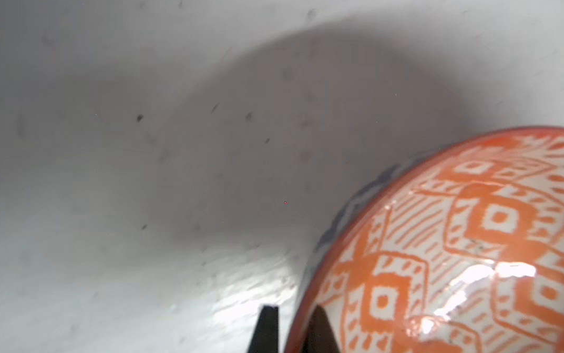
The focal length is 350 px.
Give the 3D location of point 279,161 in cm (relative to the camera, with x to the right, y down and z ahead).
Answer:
(-0.1, -0.6, 13.2)

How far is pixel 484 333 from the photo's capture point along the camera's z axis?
5.35 inches

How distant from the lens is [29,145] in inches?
4.98

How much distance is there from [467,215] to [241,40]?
97 mm

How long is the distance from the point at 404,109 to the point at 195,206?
8.4cm

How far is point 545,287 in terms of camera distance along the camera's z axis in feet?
0.425

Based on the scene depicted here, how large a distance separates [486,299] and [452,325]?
0.015 m

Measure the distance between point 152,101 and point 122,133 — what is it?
0.015 meters

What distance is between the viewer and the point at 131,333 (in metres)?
0.145

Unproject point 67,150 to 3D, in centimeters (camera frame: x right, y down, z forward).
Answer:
(-7.6, -0.9, 12.7)

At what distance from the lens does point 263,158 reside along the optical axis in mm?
131

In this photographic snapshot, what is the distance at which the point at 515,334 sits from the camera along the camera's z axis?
134 millimetres

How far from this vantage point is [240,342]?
14.9cm

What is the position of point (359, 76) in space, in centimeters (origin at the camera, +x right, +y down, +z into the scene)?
(2.8, -3.4, 12.5)

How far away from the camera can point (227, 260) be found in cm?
14.0

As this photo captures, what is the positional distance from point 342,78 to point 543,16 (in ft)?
0.254

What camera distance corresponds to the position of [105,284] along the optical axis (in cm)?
14.0

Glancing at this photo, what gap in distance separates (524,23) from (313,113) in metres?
0.084
